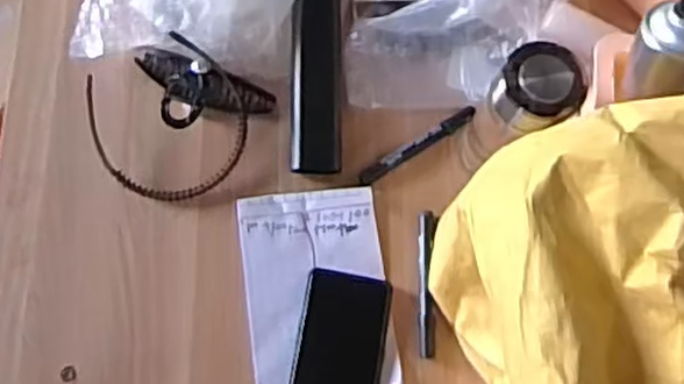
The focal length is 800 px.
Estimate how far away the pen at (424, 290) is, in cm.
72.3
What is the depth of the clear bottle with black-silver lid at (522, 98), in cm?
69.6
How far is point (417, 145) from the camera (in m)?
0.761
